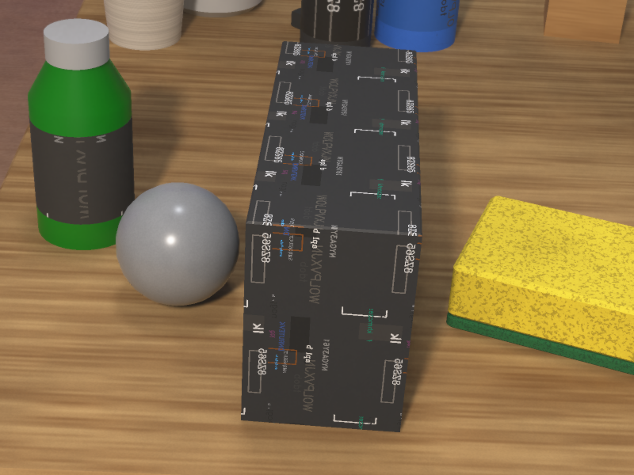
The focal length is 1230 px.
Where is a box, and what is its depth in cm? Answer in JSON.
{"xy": [334, 241], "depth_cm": 45.9}
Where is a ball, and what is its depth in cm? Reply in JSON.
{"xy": [177, 244], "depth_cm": 53.9}
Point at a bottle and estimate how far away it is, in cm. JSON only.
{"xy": [81, 138], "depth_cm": 57.8}
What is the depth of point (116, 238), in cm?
55.8
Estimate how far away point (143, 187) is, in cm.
66.7
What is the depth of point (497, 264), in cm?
55.7
